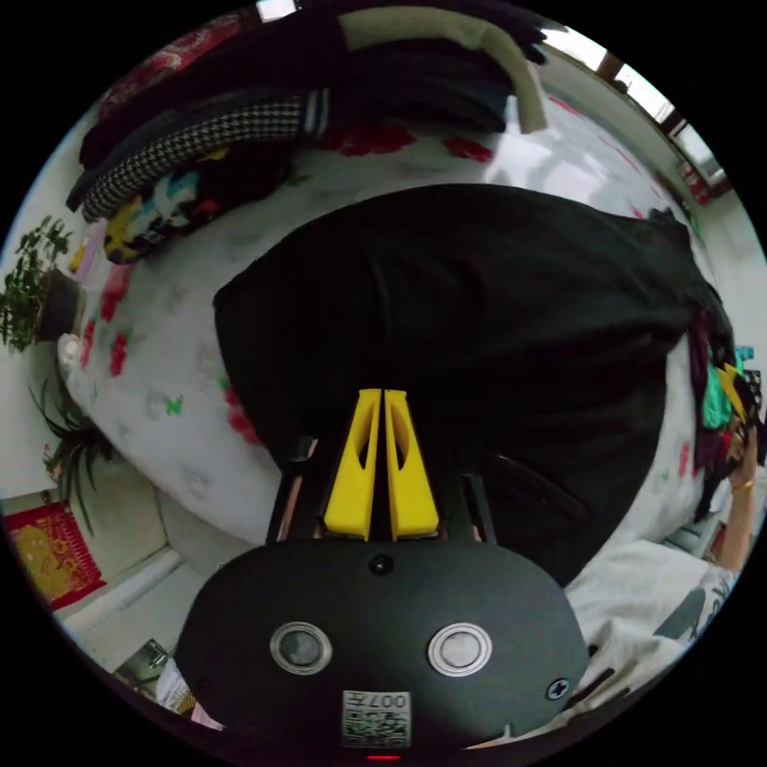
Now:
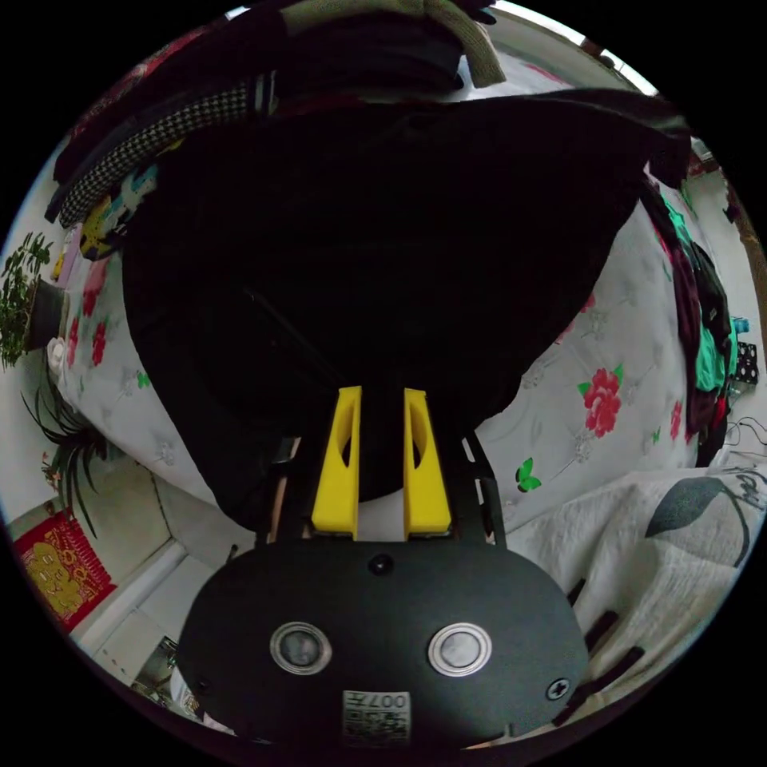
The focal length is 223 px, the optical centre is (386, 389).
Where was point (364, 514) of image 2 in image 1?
hidden
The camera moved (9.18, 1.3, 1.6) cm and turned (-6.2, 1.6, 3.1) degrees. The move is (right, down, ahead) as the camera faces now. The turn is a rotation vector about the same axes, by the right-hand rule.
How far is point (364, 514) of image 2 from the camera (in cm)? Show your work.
Same point in image 1: hidden, so can't triangulate
Estimated depth ≈ 23.3 cm
